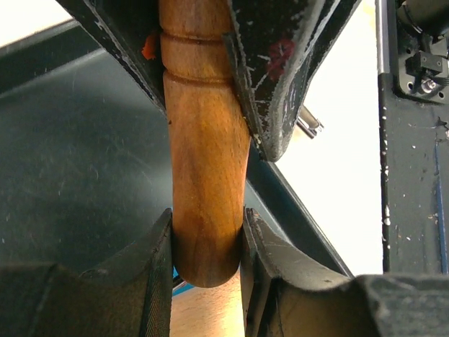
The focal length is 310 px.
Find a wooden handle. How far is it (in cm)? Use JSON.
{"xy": [208, 129], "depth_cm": 9.3}
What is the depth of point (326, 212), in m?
0.265
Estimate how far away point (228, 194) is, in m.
0.107
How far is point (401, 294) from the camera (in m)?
0.034
